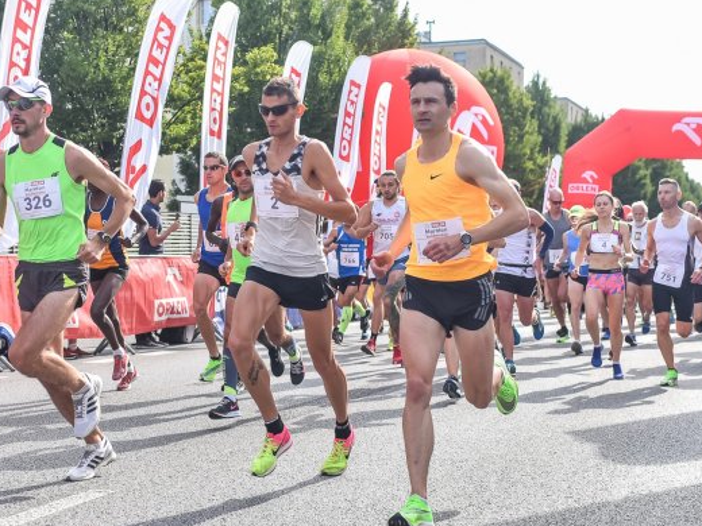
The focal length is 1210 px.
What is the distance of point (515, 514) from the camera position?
5747 mm

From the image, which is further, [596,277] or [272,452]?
[596,277]

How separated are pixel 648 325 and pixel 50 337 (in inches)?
711

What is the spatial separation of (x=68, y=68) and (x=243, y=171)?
26.2 meters

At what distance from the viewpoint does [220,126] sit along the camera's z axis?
68.4 ft

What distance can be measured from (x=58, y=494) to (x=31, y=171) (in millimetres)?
1673

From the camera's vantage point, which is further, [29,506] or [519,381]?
[519,381]

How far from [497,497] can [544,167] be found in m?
70.7

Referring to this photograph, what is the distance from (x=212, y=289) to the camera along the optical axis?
11169 millimetres

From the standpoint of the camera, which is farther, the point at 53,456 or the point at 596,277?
the point at 596,277

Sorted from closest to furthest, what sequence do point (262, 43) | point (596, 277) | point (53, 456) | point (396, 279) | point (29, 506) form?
point (29, 506)
point (53, 456)
point (396, 279)
point (596, 277)
point (262, 43)

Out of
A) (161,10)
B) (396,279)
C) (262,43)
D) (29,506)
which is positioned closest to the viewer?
(29,506)

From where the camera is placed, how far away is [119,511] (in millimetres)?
5624

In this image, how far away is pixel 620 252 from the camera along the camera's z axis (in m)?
13.5

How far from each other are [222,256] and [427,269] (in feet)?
19.0

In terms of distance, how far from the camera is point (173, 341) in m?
17.5

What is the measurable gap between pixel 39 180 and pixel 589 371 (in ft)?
28.2

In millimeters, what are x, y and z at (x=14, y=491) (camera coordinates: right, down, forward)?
(-1708, 1161, 6086)

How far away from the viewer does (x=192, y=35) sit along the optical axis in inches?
1544

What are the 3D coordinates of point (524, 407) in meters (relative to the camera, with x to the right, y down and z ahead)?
(1.42, 1.19, 10.05)

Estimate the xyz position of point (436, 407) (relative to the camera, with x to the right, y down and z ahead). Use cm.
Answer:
(70, 118, 996)

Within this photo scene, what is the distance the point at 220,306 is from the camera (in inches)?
632

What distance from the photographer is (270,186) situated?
257 inches
